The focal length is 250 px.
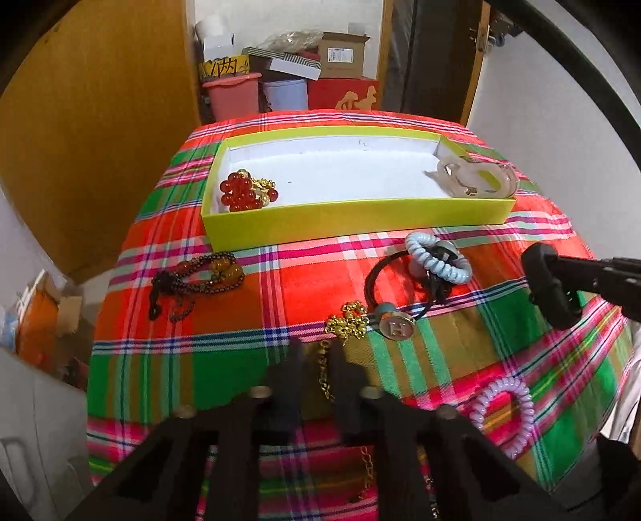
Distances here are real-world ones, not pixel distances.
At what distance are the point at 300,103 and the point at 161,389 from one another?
111.3cm

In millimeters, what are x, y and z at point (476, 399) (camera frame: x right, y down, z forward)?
(90, 68, 106)

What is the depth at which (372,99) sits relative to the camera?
1.014 metres

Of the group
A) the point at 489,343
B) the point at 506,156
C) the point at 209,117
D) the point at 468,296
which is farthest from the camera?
the point at 506,156

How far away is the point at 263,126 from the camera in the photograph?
1.081 ft

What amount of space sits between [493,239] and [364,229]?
0.131 m

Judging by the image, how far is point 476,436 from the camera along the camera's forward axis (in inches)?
2.00

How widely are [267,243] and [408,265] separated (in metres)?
0.098

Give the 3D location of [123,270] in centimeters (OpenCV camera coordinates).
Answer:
(-15.8, -0.8, 15.6)

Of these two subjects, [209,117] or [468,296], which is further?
[209,117]

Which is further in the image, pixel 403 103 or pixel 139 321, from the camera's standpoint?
pixel 403 103

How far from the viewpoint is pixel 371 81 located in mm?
923

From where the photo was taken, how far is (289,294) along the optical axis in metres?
0.148

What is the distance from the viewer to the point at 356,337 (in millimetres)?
133

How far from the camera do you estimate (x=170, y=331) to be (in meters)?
0.130

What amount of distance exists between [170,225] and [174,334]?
106 millimetres

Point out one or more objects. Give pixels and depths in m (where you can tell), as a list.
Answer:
- gold chain (325, 381)
- yellow tray (361, 219): 0.166 m
- plaid cloth (281, 289): 0.151 m

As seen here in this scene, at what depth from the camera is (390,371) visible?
0.121 meters
